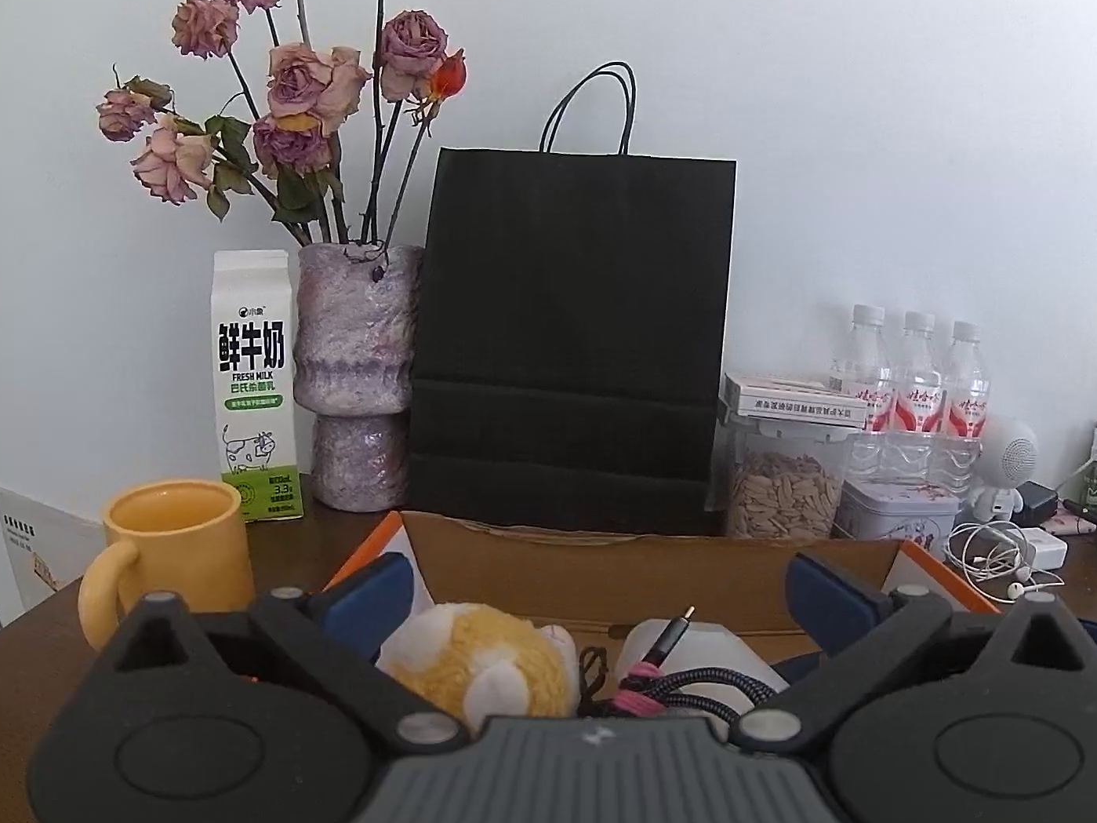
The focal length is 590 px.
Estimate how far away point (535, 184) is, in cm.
45.8
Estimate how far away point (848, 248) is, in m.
0.555
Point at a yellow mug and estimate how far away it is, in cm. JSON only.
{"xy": [174, 534], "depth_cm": 25.0}
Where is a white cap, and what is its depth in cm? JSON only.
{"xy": [862, 314], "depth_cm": 54.0}
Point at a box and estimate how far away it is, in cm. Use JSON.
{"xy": [919, 513], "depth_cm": 46.6}
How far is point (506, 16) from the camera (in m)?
0.517
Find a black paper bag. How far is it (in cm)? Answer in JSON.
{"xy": [566, 372], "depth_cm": 47.7}
